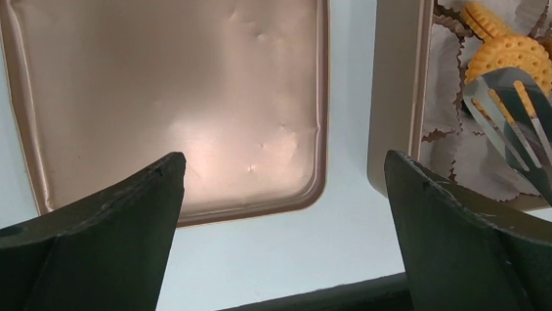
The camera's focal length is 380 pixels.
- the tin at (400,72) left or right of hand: Right
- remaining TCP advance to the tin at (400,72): 98 mm
